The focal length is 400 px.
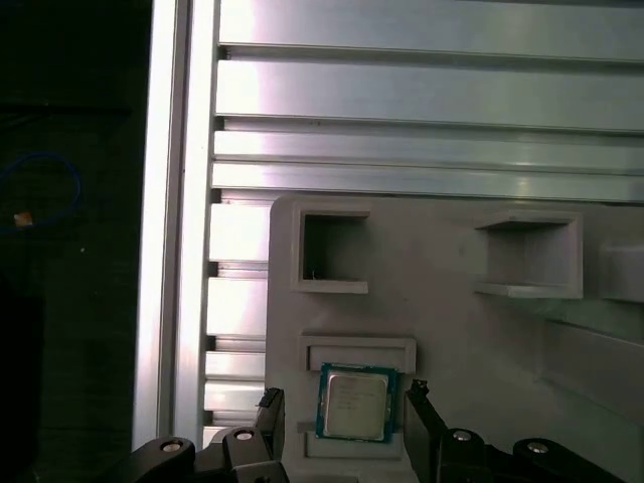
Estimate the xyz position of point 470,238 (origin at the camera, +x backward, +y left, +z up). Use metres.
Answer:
(-0.211, -0.079, 0.004)

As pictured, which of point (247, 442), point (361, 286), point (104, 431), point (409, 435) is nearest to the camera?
point (247, 442)

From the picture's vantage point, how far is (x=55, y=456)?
1052 mm

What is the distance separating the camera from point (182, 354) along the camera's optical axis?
0.707ft

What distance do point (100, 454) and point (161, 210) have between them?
3.712 ft

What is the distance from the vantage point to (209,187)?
220mm

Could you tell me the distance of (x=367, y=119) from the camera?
8.65 inches

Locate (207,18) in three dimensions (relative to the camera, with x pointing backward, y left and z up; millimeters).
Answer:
(-220, 63, 127)

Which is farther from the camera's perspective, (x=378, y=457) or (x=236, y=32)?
(x=236, y=32)

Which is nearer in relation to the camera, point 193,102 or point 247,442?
point 247,442

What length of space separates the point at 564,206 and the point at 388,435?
0.499 feet

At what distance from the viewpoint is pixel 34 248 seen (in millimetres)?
1071

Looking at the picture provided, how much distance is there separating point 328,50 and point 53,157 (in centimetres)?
113.9

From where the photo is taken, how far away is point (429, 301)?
0.210 meters

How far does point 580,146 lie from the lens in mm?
221

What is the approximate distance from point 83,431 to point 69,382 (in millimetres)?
134

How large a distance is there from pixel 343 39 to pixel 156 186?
5.18 inches

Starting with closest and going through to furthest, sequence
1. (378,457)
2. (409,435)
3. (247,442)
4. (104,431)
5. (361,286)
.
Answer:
(247,442) < (409,435) < (361,286) < (378,457) < (104,431)

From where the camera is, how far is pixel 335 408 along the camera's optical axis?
0.193m

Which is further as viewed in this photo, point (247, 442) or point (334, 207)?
point (334, 207)

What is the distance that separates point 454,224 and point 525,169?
0.178ft

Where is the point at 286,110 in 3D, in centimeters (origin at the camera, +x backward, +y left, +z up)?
(-22.0, 1.9, 7.5)

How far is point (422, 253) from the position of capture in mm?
211
